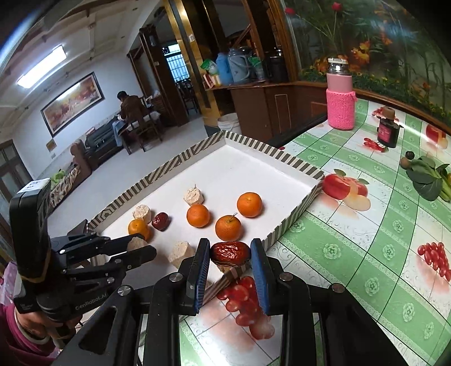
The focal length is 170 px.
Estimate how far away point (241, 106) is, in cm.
146.8
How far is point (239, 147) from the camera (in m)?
0.328
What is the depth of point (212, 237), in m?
0.217
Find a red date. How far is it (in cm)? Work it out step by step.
Position in the image: (226, 253)
Opposite edges: (230, 241), (230, 266)
Apparent span = 266 - 241 = 25 px
Actual span ~ 1.7 cm
Depth = focal length * actual span / apparent span = 170 * 1.7 / 25 = 11.6 cm
